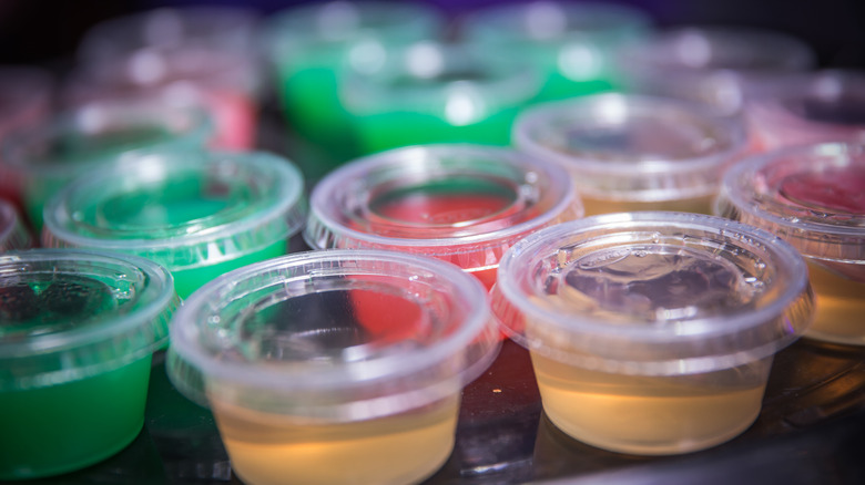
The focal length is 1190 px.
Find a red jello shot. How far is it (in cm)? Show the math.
Location: (441, 204)
Edge pixels: (311, 208), (579, 199)
Apparent span = √((579 - 311)² + (208 - 199)²) = 268 px
Physical span ≈ 7.0 cm
Depth = focal length · physical span / apparent span = 1190 · 7.0 / 268 = 31.1 cm
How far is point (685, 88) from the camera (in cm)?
38.6
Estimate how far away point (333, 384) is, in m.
0.227
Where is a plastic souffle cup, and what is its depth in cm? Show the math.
Location: (652, 326)
Edge pixels: (504, 326), (807, 323)
Apparent span = √((807 - 504)² + (326 - 323)²) = 303 px
Physical span ≈ 6.3 cm
Depth = focal length · physical span / apparent span = 1190 · 6.3 / 303 = 24.7 cm
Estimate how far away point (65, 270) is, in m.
0.278
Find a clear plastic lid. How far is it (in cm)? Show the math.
Location: (334, 334)
Edge pixels: (170, 348), (494, 326)
Apparent span = √((494 - 170)² + (348 - 326)²) = 325 px
Physical span ≈ 6.8 cm
Depth = focal length · physical span / apparent span = 1190 · 6.8 / 325 = 24.9 cm
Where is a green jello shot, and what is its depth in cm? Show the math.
Location: (184, 210)
Edge pixels: (47, 217), (304, 206)
Apparent span = √((304 - 47)² + (217 - 206)²) = 257 px
Physical span ≈ 6.9 cm
Depth = focal length · physical span / apparent span = 1190 · 6.9 / 257 = 31.9 cm
